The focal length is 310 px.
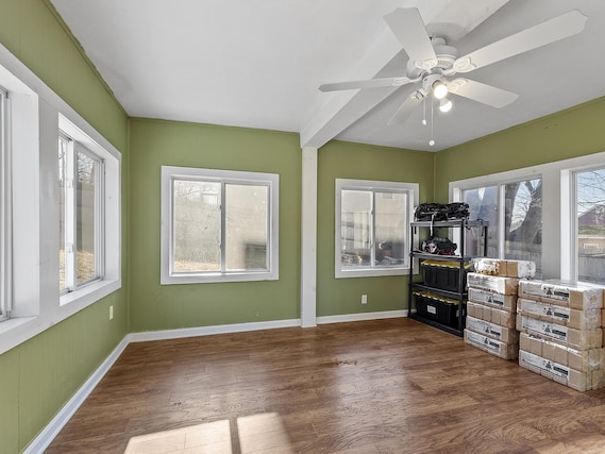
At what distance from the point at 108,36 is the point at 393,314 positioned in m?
4.47

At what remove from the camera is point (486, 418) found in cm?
211

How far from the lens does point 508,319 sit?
121 inches

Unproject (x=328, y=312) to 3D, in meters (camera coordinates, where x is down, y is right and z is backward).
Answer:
(1.19, 0.36, -4.33)

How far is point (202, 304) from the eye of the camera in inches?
150

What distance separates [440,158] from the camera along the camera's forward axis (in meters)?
4.80

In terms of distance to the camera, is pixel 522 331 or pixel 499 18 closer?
pixel 499 18

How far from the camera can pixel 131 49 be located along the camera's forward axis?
226cm

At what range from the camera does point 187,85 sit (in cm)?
280

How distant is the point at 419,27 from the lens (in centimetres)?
134

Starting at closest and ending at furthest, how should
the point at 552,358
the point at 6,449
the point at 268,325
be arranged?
the point at 6,449, the point at 552,358, the point at 268,325

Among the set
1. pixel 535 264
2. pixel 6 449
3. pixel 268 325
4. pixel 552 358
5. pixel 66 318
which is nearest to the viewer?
pixel 6 449

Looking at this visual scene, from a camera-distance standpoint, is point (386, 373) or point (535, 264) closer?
point (386, 373)

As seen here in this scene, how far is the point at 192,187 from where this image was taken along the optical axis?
152 inches

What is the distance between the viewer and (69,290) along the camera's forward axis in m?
2.46

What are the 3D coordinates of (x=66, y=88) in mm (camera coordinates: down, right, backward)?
(-916, -1562, -2105)

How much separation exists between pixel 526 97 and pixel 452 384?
269 cm

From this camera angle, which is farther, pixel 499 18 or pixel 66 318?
pixel 66 318

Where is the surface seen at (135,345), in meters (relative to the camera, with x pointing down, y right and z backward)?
(1.32, -1.86, -3.53)

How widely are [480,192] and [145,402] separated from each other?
4496 mm

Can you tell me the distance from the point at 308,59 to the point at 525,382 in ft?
10.5

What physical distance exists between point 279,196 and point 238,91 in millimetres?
1493

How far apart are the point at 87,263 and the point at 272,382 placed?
196 cm
